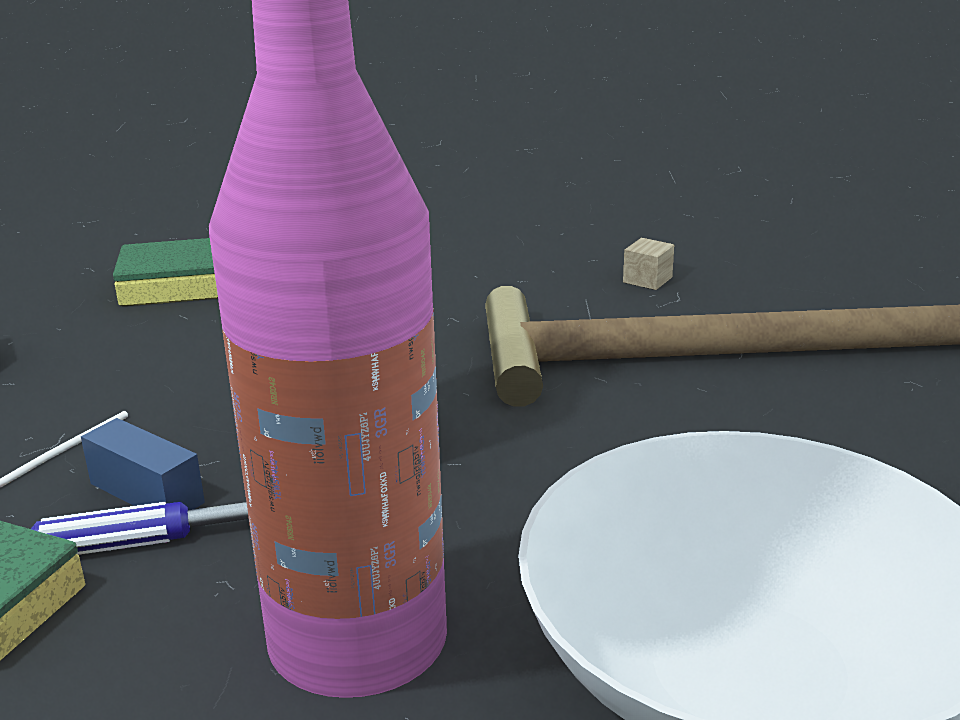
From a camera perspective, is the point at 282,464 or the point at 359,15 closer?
the point at 282,464

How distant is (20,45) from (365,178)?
1358 mm

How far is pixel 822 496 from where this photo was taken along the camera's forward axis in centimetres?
49.7

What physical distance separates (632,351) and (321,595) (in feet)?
1.029

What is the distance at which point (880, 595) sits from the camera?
0.469 metres

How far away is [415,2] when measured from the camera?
5.755 ft

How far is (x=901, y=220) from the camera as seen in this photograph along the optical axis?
892 millimetres

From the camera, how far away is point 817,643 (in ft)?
1.518

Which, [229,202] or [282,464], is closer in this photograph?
[229,202]

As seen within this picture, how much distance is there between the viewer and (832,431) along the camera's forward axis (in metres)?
0.615

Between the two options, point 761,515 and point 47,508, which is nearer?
point 761,515

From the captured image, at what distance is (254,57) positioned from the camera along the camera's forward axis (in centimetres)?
144.1

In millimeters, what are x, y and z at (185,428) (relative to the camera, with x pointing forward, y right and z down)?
(632, -164, 38)

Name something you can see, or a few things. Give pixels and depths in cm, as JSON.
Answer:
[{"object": "block", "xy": [648, 263], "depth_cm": 77.8}, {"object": "sponge", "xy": [165, 272], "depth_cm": 76.9}]

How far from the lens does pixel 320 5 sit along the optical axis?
34.8 centimetres

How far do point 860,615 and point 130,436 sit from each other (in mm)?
355

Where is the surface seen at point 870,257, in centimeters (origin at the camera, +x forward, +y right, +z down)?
(82.8, 28.5, -7.5)

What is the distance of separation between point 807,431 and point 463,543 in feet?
0.685
